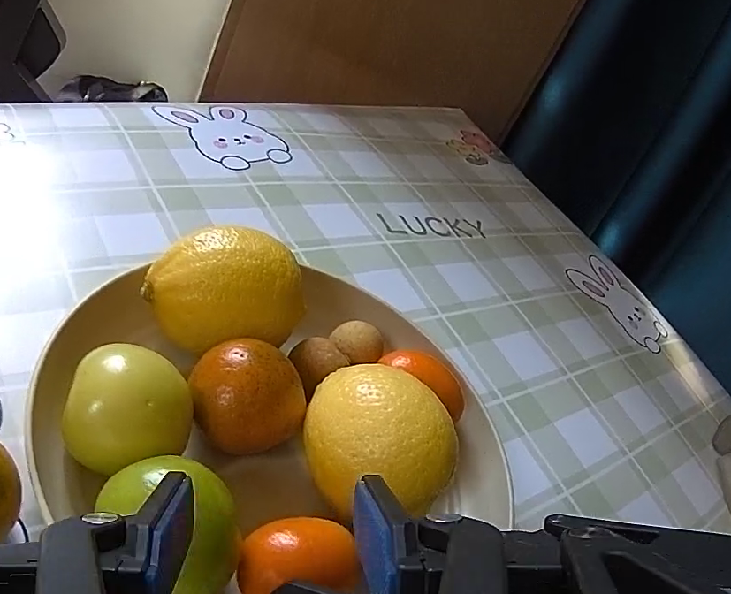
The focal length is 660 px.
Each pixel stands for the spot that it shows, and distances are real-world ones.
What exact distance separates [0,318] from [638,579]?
25.2 cm

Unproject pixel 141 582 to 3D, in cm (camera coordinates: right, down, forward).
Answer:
(-3.4, 4.5, 9.3)

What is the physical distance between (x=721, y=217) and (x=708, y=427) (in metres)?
0.192

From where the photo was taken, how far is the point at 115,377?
7.83 inches

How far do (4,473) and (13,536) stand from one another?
3.4 cm

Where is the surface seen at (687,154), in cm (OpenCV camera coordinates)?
(29.9, -13.2, 54.8)

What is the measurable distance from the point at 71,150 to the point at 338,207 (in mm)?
166

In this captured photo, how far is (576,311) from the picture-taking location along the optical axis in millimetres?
440

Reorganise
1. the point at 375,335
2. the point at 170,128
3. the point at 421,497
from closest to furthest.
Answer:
1. the point at 421,497
2. the point at 375,335
3. the point at 170,128

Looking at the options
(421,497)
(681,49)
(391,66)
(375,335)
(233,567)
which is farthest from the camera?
(391,66)

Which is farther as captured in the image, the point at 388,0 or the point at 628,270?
the point at 628,270

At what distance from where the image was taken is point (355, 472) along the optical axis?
0.218m

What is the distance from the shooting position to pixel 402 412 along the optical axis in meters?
0.225

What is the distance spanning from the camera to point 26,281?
26.5 centimetres

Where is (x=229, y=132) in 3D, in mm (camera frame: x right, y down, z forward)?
(-88, -111, 426)

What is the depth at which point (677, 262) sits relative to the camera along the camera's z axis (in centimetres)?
55.2

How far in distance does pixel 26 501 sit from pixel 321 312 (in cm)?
15.9

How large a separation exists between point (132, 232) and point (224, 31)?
1.128 feet

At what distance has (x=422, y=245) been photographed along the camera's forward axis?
1.370 feet

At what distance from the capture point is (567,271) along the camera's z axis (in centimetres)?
47.6

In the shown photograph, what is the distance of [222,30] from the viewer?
58.0 centimetres

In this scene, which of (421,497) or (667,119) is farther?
(667,119)

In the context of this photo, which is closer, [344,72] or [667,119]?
[667,119]
